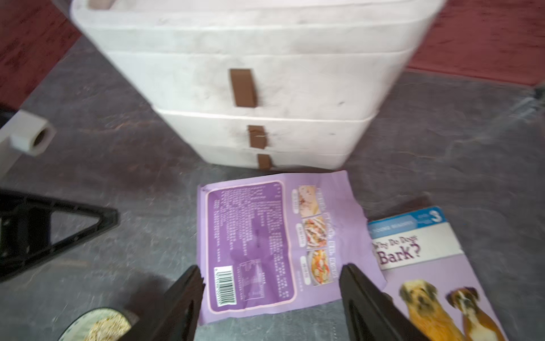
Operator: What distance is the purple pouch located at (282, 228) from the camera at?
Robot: Maybe 26.0 centimetres.
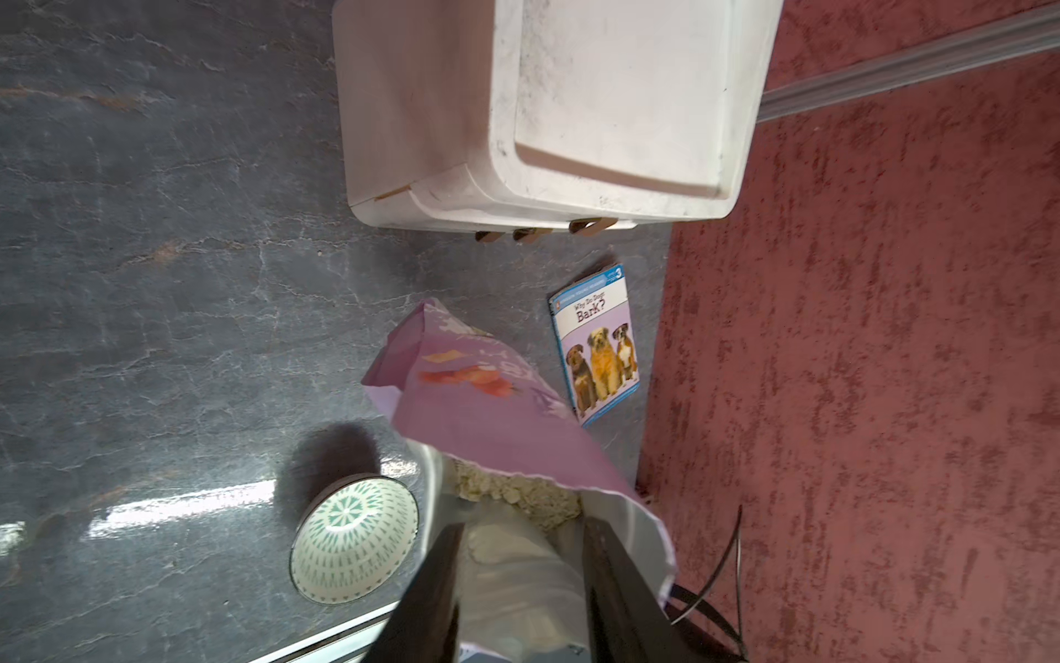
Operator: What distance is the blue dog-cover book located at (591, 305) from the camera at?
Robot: Maybe 59.4 centimetres.
